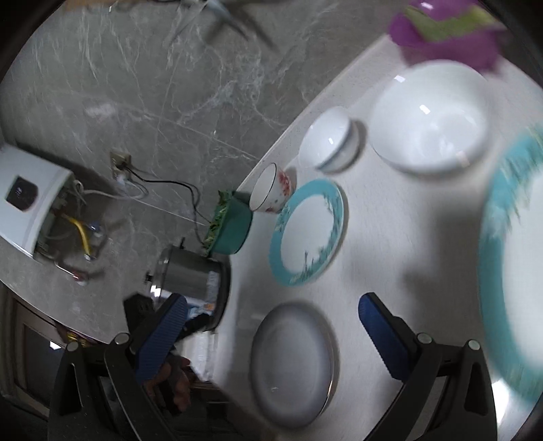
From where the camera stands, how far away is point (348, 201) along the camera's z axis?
28.1cm

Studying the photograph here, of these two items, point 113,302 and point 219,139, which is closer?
point 219,139

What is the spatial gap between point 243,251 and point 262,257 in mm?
123

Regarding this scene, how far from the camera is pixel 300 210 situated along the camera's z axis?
1.240 ft

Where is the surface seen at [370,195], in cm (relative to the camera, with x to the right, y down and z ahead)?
(12.7, -5.2, 24.7)

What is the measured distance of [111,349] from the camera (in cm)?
5.4

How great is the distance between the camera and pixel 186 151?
504 millimetres

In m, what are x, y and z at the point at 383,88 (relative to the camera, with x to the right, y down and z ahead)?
(0.199, -0.265, 0.265)

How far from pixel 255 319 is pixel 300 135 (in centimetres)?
40.8

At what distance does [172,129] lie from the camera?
436mm

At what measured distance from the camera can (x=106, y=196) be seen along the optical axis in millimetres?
647

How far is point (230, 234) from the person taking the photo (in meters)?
0.568

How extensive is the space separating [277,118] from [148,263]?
2.204 feet

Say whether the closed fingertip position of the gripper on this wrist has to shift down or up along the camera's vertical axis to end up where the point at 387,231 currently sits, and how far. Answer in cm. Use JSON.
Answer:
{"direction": "up", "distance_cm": 4.1}

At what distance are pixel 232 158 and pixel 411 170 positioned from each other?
1.540 feet

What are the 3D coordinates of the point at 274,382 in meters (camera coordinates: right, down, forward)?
(0.003, 0.234, 0.270)

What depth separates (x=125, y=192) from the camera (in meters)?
0.676

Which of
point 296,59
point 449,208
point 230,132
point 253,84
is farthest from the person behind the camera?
point 230,132

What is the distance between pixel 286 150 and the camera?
1.540 ft

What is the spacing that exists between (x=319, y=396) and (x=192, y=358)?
596 mm

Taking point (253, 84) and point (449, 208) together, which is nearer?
point (449, 208)

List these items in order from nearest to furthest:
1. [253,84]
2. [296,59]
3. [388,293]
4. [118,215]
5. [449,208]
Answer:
[449,208]
[388,293]
[296,59]
[253,84]
[118,215]

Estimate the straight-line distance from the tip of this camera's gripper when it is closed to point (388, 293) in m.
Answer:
0.130

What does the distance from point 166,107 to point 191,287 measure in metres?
0.463

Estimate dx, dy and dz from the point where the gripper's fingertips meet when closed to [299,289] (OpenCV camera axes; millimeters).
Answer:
(40, 48, 184)

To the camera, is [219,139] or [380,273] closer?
[380,273]

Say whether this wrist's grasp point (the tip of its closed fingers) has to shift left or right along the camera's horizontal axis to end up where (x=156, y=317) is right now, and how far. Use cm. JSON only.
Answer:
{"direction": "left", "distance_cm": 5.6}
